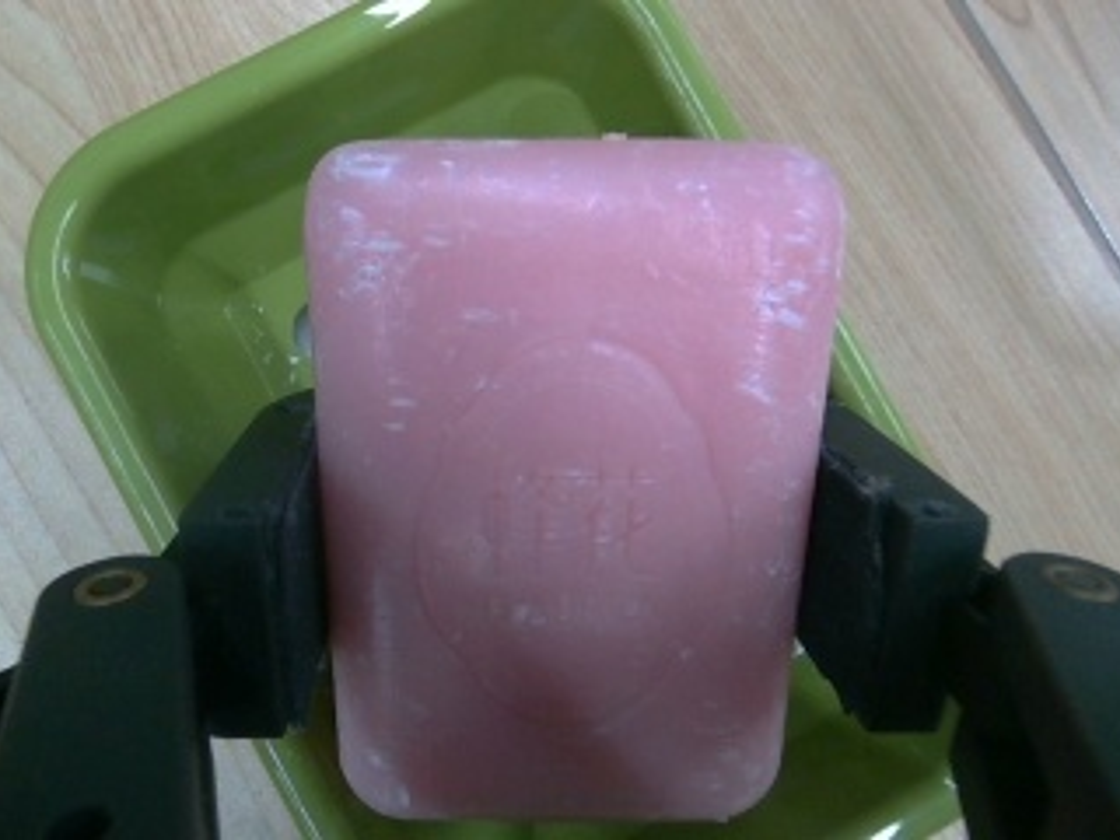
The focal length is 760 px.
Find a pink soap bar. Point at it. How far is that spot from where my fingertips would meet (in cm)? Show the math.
Where the fingertips would meet: at (566, 463), depth ~ 11.2 cm
Pink soap bar: at (572, 474), depth ~ 7.0 cm
Ahead = object depth - fingertip depth = 7.0 - 11.2 = -4.2 cm
Right of the fingertips ~ -0.3 cm
Down from the fingertips ~ -0.1 cm
Distance = sqrt(ahead**2 + right**2 + down**2) = sqrt((-4.2)**2 + (-0.3)**2 + (-0.1)**2) = 4.2 cm
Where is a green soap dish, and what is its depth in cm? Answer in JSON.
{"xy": [152, 264], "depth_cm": 10.3}
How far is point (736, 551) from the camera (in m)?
0.074
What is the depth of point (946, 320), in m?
0.136
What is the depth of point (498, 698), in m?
0.078
